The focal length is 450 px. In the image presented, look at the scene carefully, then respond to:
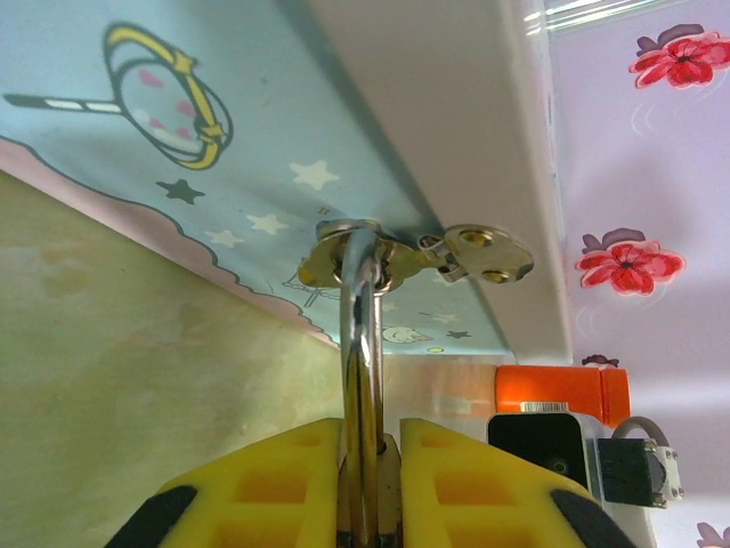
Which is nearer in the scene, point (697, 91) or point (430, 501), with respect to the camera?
point (430, 501)

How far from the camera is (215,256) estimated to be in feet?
0.296

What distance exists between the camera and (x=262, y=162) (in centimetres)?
6.0

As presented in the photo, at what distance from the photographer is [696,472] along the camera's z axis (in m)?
0.517

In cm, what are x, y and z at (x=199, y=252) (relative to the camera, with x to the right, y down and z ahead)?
(-3.3, -0.4, 9.0)

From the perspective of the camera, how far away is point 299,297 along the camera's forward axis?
0.109 m

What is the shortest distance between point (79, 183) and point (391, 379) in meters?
0.156

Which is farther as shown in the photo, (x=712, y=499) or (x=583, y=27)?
(x=583, y=27)

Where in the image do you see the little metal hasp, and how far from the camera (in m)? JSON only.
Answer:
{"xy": [376, 254], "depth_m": 0.073}

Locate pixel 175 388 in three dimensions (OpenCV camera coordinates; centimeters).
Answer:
(-4.1, 2.5, 9.5)

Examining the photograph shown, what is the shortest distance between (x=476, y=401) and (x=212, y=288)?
0.286m

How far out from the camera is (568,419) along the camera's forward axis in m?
0.177

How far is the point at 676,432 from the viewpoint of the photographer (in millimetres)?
530

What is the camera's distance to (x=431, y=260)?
0.254 feet

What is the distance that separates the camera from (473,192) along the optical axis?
2.42 inches

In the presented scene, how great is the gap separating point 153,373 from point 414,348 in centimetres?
8.6

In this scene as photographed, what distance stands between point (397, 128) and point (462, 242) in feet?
0.084

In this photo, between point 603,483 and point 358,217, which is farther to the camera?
point 603,483
